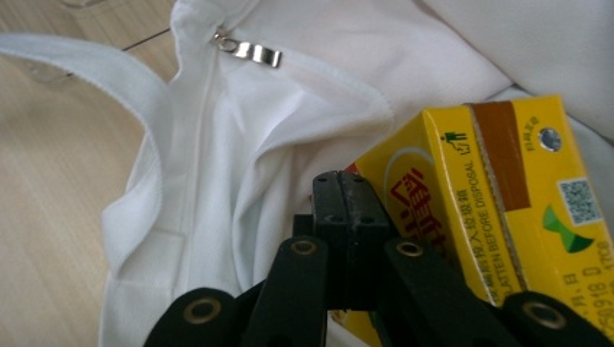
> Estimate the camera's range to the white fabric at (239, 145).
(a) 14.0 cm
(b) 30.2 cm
(a)
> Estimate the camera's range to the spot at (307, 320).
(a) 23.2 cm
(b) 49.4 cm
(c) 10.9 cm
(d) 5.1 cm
(d)
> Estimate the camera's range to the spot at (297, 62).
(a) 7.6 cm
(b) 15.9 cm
(b)
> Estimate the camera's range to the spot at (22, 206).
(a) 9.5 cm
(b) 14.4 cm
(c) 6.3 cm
(b)
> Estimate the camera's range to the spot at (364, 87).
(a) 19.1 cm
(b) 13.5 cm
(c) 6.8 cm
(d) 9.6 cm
(b)
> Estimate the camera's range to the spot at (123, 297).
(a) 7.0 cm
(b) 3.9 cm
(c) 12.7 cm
(c)
